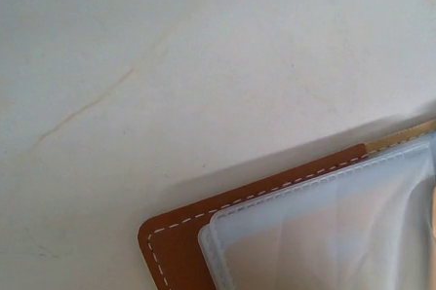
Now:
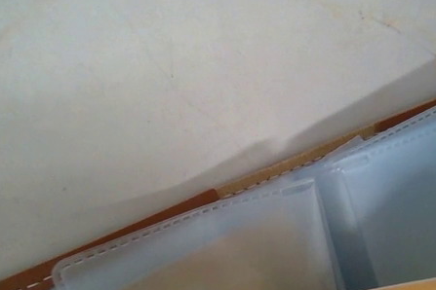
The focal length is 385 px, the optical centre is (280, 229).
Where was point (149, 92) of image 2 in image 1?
[273, 81]
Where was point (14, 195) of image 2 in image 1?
[165, 170]
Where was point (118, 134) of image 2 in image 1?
[248, 118]
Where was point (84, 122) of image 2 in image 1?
[221, 107]
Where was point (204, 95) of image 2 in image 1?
[318, 82]
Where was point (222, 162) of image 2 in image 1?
[334, 141]
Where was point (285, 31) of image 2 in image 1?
[388, 22]
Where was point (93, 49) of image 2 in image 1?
[229, 45]
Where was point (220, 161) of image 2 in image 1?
[332, 140]
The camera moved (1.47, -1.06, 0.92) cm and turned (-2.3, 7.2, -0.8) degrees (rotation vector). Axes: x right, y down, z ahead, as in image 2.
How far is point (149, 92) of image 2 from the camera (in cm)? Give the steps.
Match in image 1: (273, 81)
Lens distortion: small
Corrected for the turn = (273, 81) rotated by (2.3, -7.2, 0.8) degrees = (226, 61)
Disparity in x = 226 − 149 = 77 px
Pixels from centre = 226 − 280 = -54 px
Depth = (focal length × move right − pixels from centre × move ahead) / disparity = (385 × 1.47 − (-54) × 0.92) / 77 = (565.95 − (-49.68)) / 77 = 615.63 / 77 = 8.0 cm
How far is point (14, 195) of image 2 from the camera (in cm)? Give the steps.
Match in image 1: (165, 170)
Lens distortion: small
Corrected for the turn = (165, 170) rotated by (2.3, -7.2, 0.8) degrees = (110, 149)
Disparity in x = 110 − 14 = 96 px
Pixels from centre = 110 − 280 = -170 px
Depth = (focal length × move right − pixels from centre × move ahead) / disparity = (385 × 1.47 − (-170) × 0.92) / 96 = (565.95 − (-156.4)) / 96 = 722.35 / 96 = 7.5 cm
